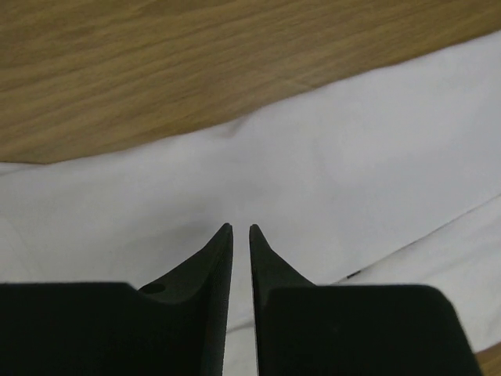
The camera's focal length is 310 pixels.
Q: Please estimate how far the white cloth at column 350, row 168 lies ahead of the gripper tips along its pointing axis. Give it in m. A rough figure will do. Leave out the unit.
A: 0.06
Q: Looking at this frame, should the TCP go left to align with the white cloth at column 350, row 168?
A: no
